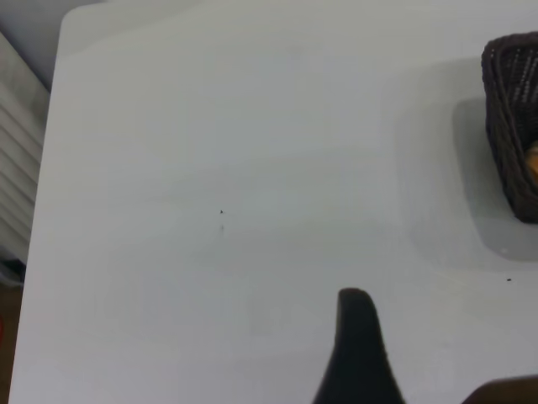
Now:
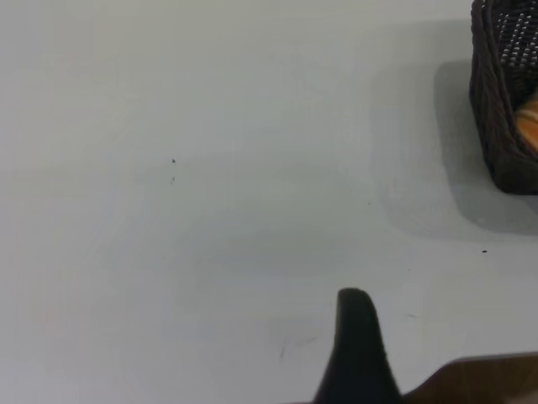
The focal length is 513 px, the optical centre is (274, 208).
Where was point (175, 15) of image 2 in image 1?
[210, 75]
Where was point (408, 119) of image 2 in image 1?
[430, 158]
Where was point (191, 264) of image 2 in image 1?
[243, 306]
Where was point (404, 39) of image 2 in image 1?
[422, 82]
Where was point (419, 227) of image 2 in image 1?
[447, 260]
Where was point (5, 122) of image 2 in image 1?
[70, 186]
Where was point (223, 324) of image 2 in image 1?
[275, 359]
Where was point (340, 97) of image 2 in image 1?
[366, 141]
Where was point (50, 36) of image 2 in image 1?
[102, 103]
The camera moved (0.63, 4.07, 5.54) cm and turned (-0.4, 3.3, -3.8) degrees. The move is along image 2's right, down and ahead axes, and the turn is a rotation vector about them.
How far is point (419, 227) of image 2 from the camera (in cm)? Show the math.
Same point in image 1: (447, 260)
Lens distortion: small
With the camera's turn undone = (447, 260) rotated by (0.4, -3.3, 3.8) degrees = (411, 266)
Disparity in y = 266 - 227 = 39 px
Pixels from centre = 266 - 208 = 58 px
Depth = (focal length * move down - pixels from centre * move ahead) / disparity = (513 * 4.07 - 58 * 5.54) / 39 = (2087.91 - 321.32) / 39 = 1766.59 / 39 = 45.3 cm
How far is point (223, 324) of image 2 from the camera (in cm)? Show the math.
Same point in image 1: (275, 359)
Lens distortion: small
With the camera's turn undone = (275, 359) rotated by (0.4, -3.3, 3.8) degrees = (236, 354)
Disparity in y = 354 - 324 = 30 px
Pixels from centre = 354 - 208 = 146 px
Depth = (focal length * move down - pixels from centre * move ahead) / disparity = (513 * 4.07 - 146 * 5.54) / 30 = (2087.91 - 808.84) / 30 = 1279.07 / 30 = 42.6 cm
